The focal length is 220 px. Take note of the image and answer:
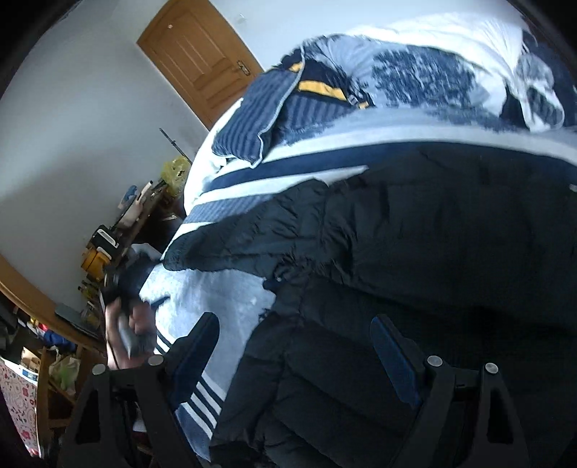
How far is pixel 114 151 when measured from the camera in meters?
1.296

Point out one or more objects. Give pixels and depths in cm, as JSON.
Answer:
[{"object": "black quilted jacket", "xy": [415, 252], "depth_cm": 21.3}]

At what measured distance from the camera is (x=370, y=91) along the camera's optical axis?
1.778ft

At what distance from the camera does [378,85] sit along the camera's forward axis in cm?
50.2

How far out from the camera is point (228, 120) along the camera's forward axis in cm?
76.6

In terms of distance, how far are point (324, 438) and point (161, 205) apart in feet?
5.685

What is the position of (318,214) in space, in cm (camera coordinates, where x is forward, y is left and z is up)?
(31.5, -3.9, 5.6)

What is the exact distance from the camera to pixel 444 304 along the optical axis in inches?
6.71

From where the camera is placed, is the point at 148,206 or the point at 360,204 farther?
the point at 148,206

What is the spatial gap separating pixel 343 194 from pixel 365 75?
0.547 meters

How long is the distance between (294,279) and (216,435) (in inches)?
9.50

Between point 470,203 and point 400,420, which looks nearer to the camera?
point 400,420

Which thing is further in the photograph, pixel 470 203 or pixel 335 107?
pixel 335 107

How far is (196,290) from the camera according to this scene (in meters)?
0.436

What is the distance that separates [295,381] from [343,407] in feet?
0.200

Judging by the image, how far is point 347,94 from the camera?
0.595 meters

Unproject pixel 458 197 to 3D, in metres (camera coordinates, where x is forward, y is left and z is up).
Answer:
(0.218, -0.213, 0.072)

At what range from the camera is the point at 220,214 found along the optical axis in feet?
2.040
